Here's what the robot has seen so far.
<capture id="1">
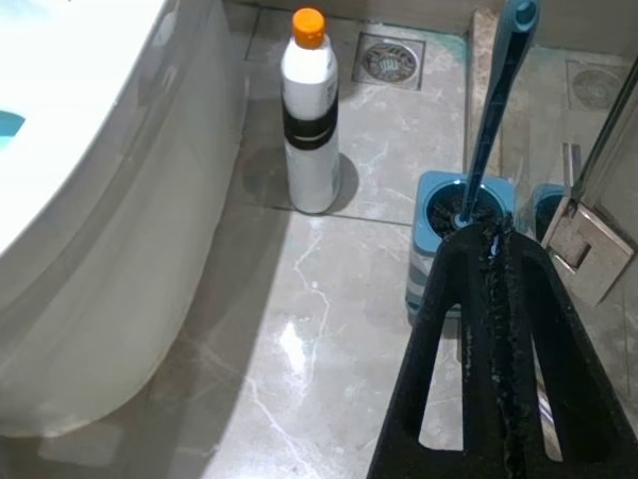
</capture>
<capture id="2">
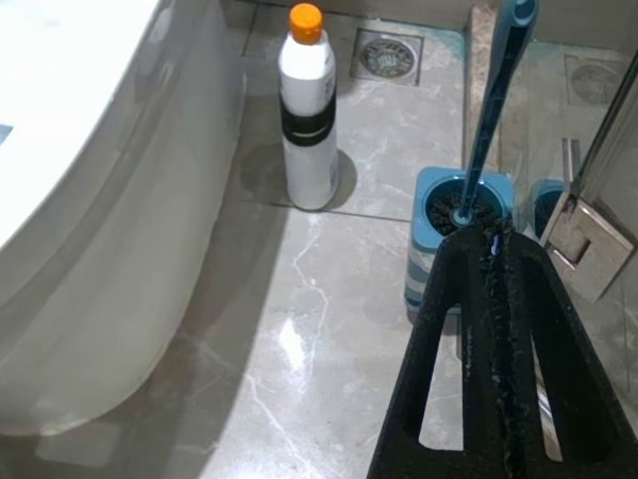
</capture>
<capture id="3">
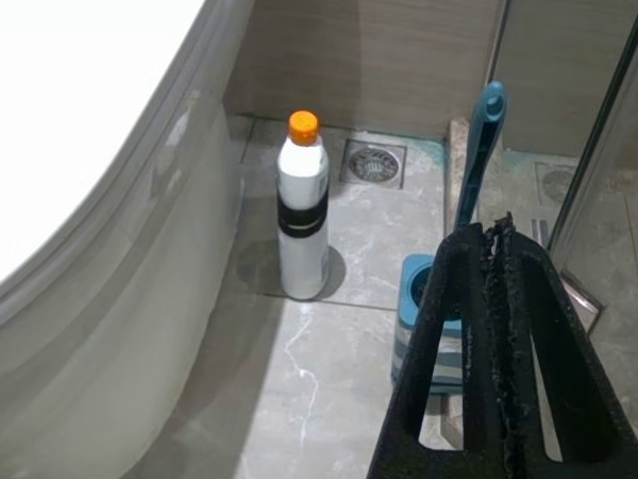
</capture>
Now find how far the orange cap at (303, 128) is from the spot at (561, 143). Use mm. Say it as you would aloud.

five hundred twenty-three millimetres

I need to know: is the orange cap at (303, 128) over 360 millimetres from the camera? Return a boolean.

true

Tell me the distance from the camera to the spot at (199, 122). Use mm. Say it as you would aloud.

six hundred forty-two millimetres

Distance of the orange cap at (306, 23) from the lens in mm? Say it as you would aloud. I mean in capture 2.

seven hundred one millimetres

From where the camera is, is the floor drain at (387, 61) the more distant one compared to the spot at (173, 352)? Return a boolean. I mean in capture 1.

true

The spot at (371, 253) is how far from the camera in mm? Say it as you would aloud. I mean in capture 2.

eight hundred sixty-six millimetres

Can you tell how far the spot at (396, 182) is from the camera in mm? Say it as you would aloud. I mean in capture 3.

one thousand one hundred ten millimetres

